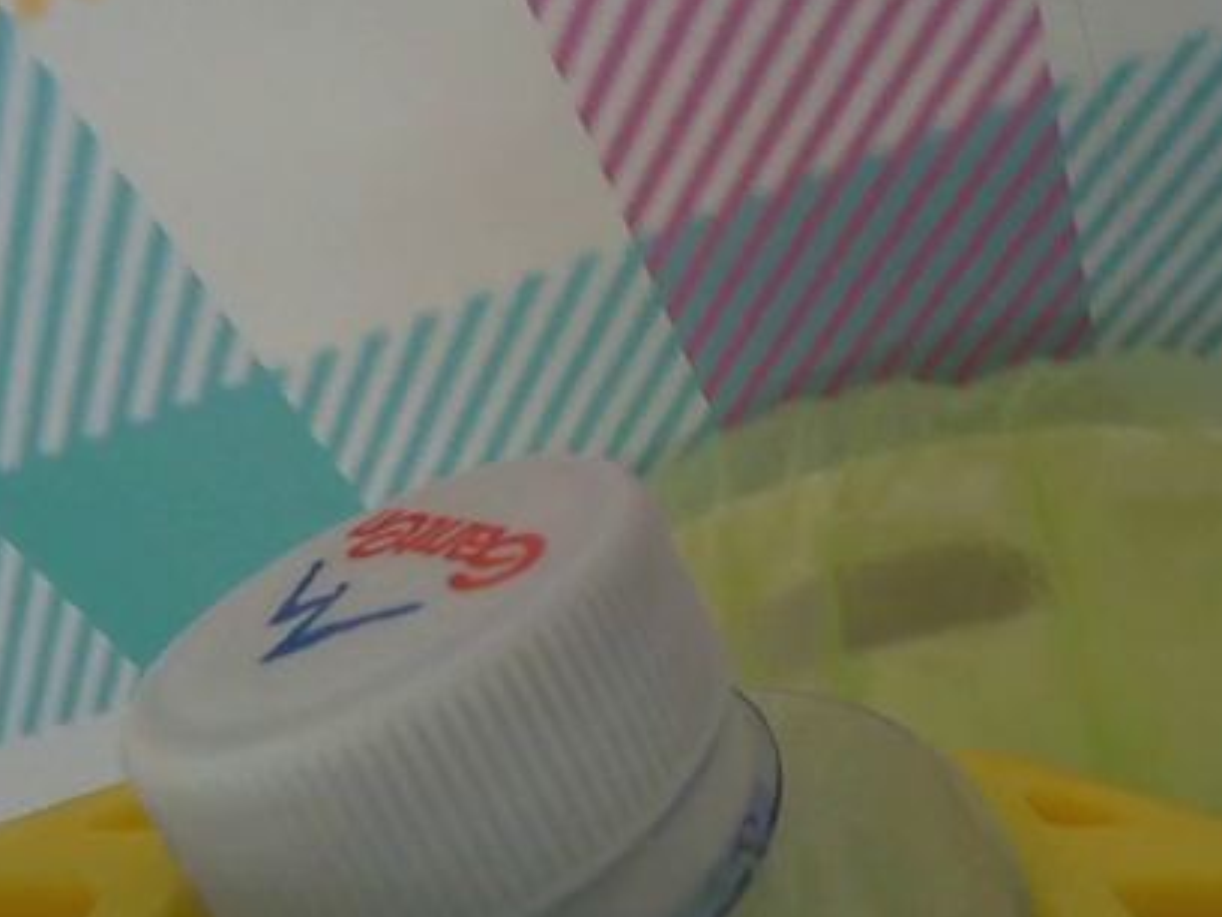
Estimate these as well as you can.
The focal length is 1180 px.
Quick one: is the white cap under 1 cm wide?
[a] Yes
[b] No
[b]
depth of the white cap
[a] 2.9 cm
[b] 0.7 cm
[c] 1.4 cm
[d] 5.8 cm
[d]
